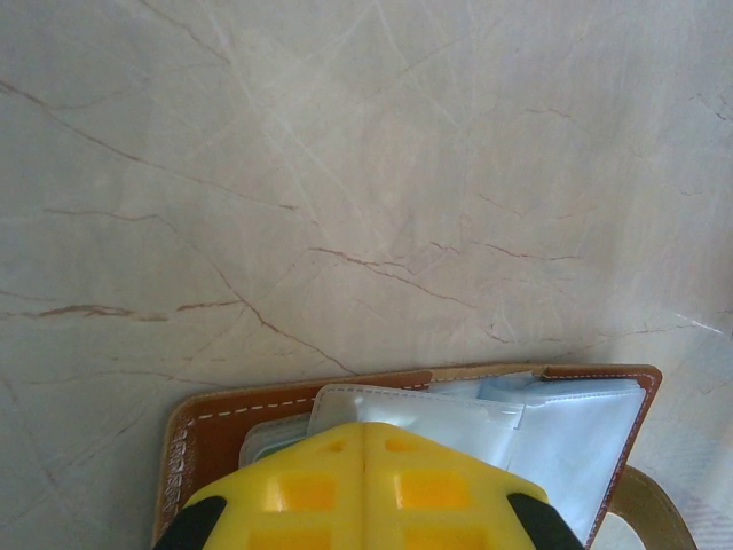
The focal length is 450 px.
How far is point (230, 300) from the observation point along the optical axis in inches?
2.91

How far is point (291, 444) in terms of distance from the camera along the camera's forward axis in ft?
0.28

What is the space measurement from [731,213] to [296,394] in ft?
0.66

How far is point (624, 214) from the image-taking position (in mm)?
137

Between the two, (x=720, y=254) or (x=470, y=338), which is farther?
(x=720, y=254)

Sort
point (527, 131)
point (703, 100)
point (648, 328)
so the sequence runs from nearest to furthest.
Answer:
point (527, 131), point (703, 100), point (648, 328)

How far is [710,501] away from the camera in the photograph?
0.36 metres

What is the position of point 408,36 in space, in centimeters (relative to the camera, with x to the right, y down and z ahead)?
(0.8, -4.1, 7.7)

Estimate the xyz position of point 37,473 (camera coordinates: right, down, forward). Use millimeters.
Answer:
(-48, 29, 66)

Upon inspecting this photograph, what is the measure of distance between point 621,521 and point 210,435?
257mm

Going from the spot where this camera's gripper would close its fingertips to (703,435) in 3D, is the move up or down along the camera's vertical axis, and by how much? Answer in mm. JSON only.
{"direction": "down", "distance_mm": 65}

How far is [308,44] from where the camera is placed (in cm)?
6.8

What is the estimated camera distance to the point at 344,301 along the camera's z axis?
8.7 centimetres

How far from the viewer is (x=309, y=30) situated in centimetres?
6.7

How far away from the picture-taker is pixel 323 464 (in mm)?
72

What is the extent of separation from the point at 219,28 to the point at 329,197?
0.03 metres

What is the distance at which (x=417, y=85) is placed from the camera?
0.265 ft

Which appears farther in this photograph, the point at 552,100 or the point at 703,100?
the point at 703,100

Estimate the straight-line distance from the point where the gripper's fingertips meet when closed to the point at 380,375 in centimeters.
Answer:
1.5

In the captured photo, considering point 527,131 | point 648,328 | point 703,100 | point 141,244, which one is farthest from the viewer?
point 648,328

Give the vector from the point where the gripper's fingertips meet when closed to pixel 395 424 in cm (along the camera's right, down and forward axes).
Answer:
(0.7, -0.4, 0.2)

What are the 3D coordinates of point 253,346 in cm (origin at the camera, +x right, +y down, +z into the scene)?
(-1.9, 1.2, 7.9)

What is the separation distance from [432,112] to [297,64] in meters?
0.03

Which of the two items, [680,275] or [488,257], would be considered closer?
[488,257]

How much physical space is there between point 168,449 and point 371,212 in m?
0.05

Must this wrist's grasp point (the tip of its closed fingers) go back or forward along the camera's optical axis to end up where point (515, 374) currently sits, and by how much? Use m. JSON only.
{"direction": "forward", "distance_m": 0.030}
